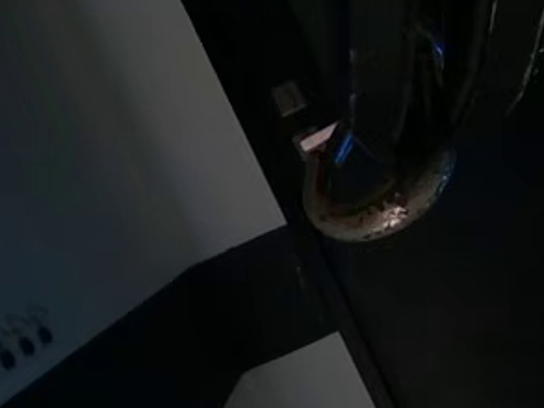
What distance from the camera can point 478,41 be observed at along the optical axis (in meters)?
0.077

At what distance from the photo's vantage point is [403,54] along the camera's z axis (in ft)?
0.263

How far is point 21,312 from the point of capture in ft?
2.636

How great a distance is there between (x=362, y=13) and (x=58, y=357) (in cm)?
81.3

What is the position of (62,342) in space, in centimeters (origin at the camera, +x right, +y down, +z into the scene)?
(-23.3, 15.6, 84.6)

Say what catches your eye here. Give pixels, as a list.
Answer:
- metal ring (381, 193)

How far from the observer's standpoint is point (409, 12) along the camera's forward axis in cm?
7.6

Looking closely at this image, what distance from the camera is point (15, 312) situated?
79.8 cm

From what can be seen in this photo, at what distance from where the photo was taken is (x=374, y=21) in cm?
7.7

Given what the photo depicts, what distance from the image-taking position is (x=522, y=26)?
0.076 metres

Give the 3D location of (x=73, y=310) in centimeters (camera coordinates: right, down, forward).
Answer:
(-23.1, 12.6, 88.6)

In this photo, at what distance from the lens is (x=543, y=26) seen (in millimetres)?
76
